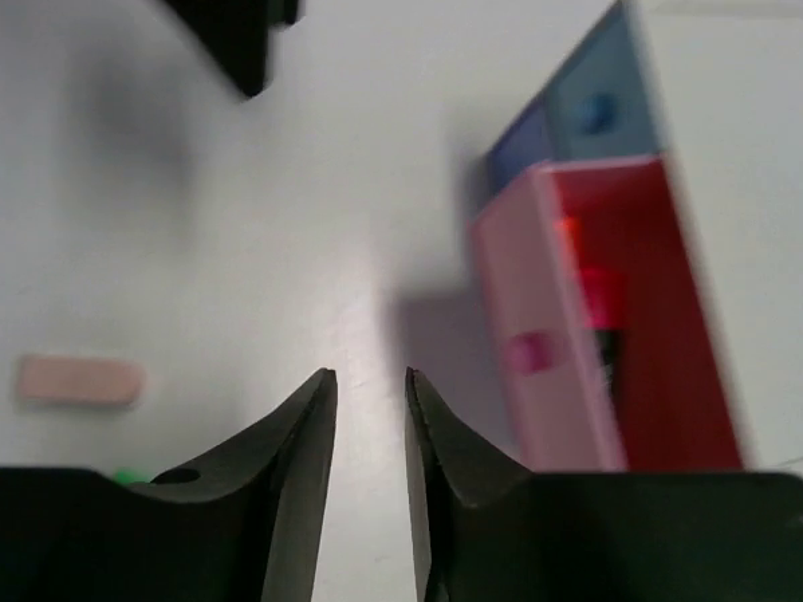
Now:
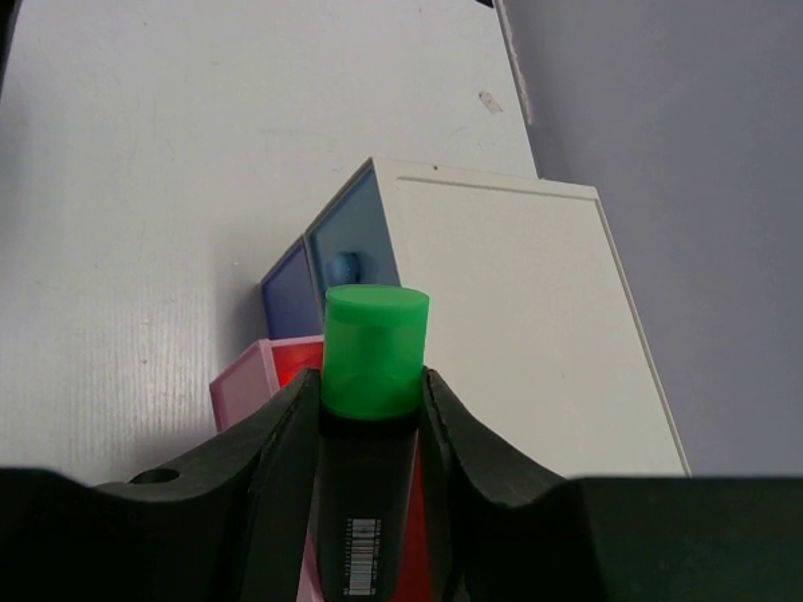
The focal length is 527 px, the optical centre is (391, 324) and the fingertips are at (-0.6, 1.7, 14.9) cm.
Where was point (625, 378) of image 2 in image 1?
out of view
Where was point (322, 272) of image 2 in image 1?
[563, 124]
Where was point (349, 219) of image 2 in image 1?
[597, 60]
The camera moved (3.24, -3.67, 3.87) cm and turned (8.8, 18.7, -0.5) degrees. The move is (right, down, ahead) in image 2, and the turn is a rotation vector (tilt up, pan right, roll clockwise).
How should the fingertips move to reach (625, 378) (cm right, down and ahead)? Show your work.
Match in image 1: out of view, so can't triangulate
Depth by eye ≈ 29.1 cm
Right of the camera = (x - centre x) × depth / focal length = (625 - 391) × 29.1 / 527 = 12.9 cm
Down from the camera = (y - centre y) × depth / focal length = (378 - 324) × 29.1 / 527 = 3.0 cm
Offset = (right, down, depth) - fingertips = (12.9, 3.0, 29.1) - (-0.6, 1.7, 14.9) = (13.5, 1.3, 14.2) cm
Would the fingertips close on that exact spot? no
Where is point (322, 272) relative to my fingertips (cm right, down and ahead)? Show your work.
Match in image 1: (563, 124)
Lens distortion: small
Without the rotation = (563, 124) rotated by (-8.8, -18.7, 0.5) degrees = (383, 221)
Disparity in x = 383 - 322 = 61 px
Pixels from centre = 383 - 391 = -8 px
Depth = (focal length × move right - pixels from centre × move ahead) / disparity = (527 × 3.24 - (-8) × 3.87) / 61 = (1707.48 - (-30.96)) / 61 = 1738.44 / 61 = 28.5 cm
Right of the camera = (x - centre x) × depth / focal length = (322 - 391) × 28.5 / 527 = -3.7 cm
Down from the camera = (y - centre y) × depth / focal length = (272 - 324) × 28.5 / 527 = -2.8 cm
Offset = (right, down, depth) - fingertips = (-3.7, -2.8, 28.5) - (-0.6, 1.7, 14.9) = (-3.1, -4.5, 13.6) cm
Would the fingertips close on that exact spot? no
